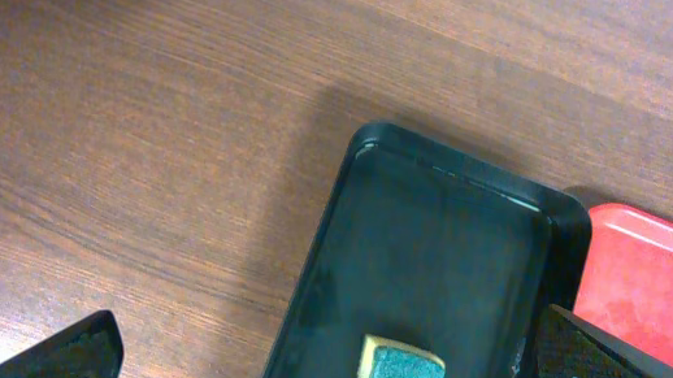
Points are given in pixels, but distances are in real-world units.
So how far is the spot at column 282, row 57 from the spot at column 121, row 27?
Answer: 13 cm
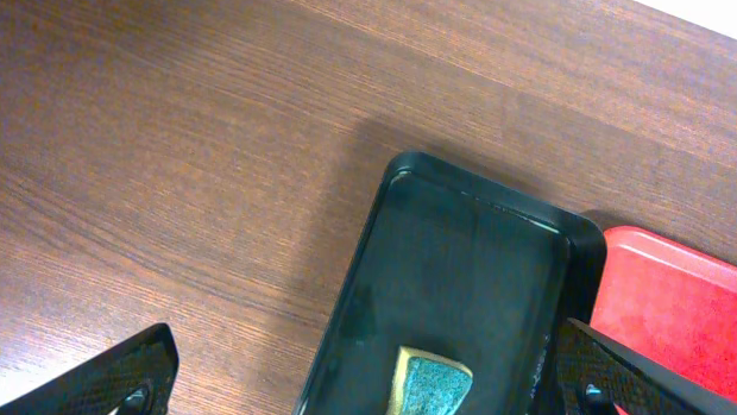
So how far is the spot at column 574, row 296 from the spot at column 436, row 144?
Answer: 17 cm
